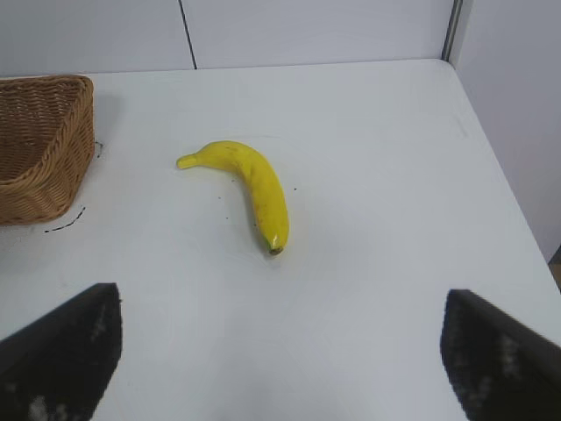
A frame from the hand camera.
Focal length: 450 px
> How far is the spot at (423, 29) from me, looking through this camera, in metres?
0.681 metres.
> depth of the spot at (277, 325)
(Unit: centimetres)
39.1 centimetres.
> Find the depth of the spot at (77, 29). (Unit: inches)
26.7 inches.
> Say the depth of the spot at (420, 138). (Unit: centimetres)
57.5 centimetres.
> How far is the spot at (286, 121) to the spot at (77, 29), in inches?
13.8 inches.
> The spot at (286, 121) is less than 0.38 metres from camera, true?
No.
